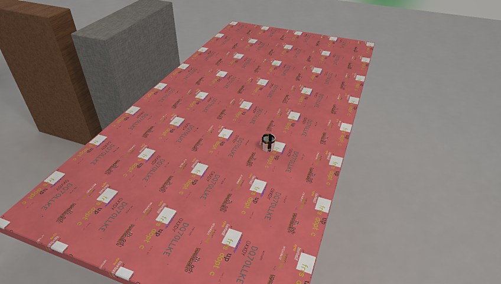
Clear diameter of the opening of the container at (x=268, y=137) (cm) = 3.4
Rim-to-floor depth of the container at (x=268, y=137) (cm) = 3.2
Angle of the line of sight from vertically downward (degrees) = 51
